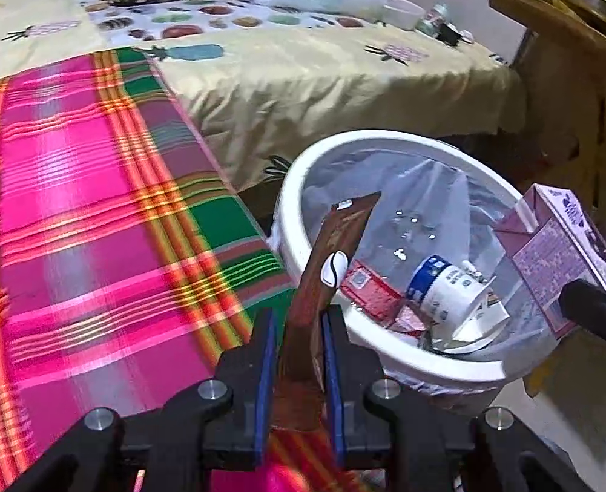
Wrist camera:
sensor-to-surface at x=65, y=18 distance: 659 mm.
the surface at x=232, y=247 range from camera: 216 mm.
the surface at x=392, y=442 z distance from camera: 64 mm.
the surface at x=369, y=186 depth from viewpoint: 344 mm.
